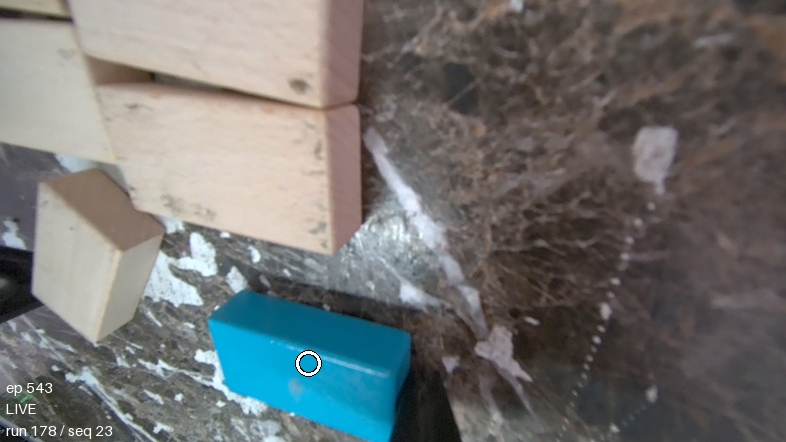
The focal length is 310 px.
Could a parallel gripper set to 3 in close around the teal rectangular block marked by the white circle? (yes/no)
yes
